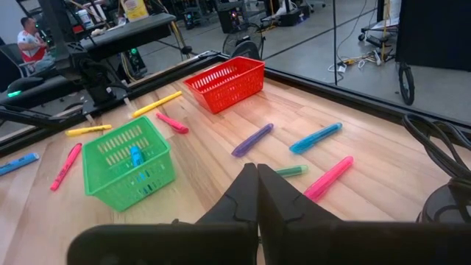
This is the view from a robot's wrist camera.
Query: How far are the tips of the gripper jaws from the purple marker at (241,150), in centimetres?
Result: The fingertips are 24.7 cm from the purple marker at (241,150).
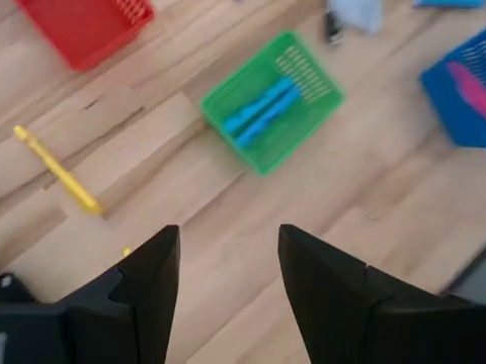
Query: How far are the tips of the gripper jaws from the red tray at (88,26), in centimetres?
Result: The fingertips are 38.7 cm from the red tray at (88,26).
